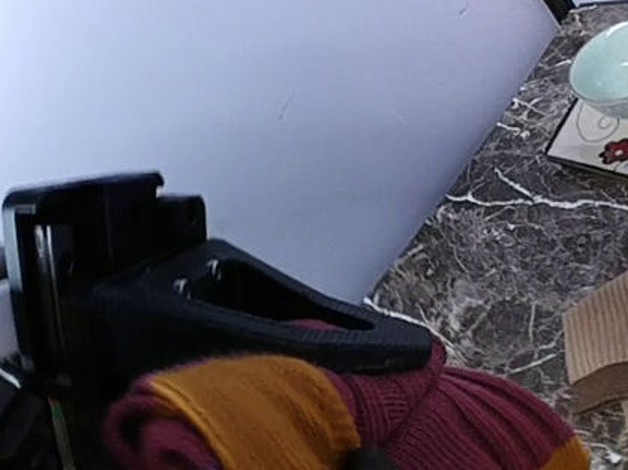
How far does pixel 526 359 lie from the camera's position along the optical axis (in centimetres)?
40.5

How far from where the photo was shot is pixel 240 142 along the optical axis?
22.18 inches

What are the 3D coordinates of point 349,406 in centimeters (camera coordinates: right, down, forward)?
(0.7, 3.3, 9.7)

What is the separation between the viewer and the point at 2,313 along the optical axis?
0.11m

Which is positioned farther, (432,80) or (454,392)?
(432,80)

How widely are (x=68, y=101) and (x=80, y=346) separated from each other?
0.46 m

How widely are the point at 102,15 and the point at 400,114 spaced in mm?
372

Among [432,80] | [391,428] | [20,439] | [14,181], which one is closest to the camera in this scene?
[20,439]

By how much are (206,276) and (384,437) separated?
0.07 meters

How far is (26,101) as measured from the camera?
0.47 m

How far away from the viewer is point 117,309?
0.11 metres

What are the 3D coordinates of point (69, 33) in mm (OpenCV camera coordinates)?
(-252, -210, 464)

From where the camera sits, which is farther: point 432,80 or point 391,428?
point 432,80

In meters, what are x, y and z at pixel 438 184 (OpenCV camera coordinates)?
(0.166, -0.065, 0.670)

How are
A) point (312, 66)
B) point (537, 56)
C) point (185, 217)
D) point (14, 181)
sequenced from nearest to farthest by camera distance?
point (185, 217) < point (14, 181) < point (312, 66) < point (537, 56)

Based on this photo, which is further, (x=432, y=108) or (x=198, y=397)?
(x=432, y=108)

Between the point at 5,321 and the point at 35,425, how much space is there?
0.163 feet

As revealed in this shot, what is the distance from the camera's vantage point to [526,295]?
0.45 m

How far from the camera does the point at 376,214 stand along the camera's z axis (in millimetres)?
648

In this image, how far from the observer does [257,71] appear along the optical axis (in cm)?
54.9

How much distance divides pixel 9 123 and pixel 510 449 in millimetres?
536

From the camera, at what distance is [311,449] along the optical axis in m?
0.08

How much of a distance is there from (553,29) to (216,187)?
563 millimetres
